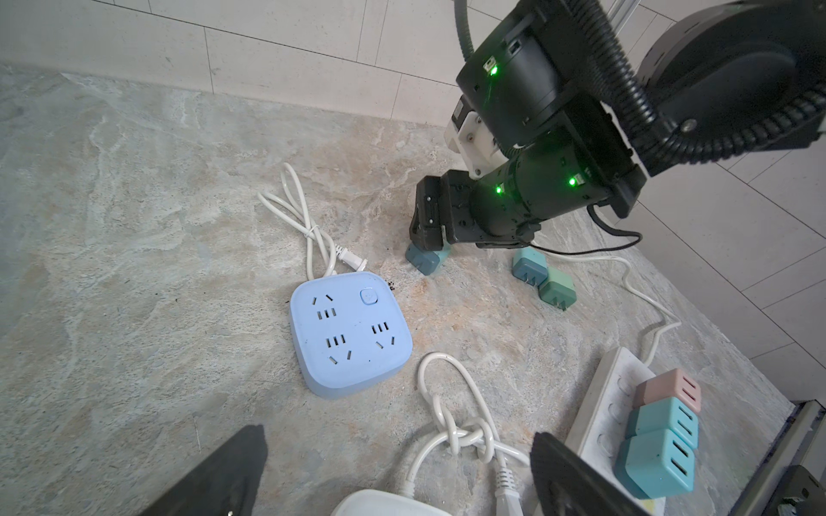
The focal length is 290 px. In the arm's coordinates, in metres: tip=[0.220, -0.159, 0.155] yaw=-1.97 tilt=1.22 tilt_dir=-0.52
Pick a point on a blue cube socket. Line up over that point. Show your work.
Blue cube socket: at (667, 413)
Spot straight below the gripper: (328, 502)
Gap right in the image ~ 0.279 m
Gap up in the image ~ 0.058 m
Image right, in the arm's axes = (cos(yaw), sin(yaw)) = (cos(-1.97), sin(-1.97)) = (-0.389, -0.921)
Image up, in the arm's axes = (-sin(yaw), cos(yaw)) = (0.921, -0.389)
Move = gap right * image right + gap up * image up = 0.279 * (-0.389, -0.921) + 0.058 * (0.921, -0.389) = (-0.055, -0.280) m
Target = tip + move = (0.220, -0.159) + (-0.055, -0.280) = (0.165, -0.439) m
Length of the move = sqrt((-0.055)**2 + (-0.280)**2) = 0.285 m
Lined up already (within 0.02 m)? 0.285 >= 0.02, so no
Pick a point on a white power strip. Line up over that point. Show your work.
White power strip: at (595, 439)
Spot straight below the gripper: (328, 502)
Gap right in the image ~ 0.234 m
Gap up in the image ~ 0.045 m
Image right, in the arm's axes = (cos(yaw), sin(yaw)) = (cos(-1.97), sin(-1.97)) = (-0.389, -0.921)
Image up, in the arm's axes = (-sin(yaw), cos(yaw)) = (0.921, -0.389)
Move = gap right * image right + gap up * image up = 0.234 * (-0.389, -0.921) + 0.045 * (0.921, -0.389) = (-0.050, -0.233) m
Target = tip + move = (0.220, -0.159) + (-0.050, -0.233) = (0.170, -0.392) m
Length of the move = sqrt((-0.050)**2 + (-0.233)**2) = 0.238 m
Lined up already (within 0.02 m)? 0.238 >= 0.02, so no
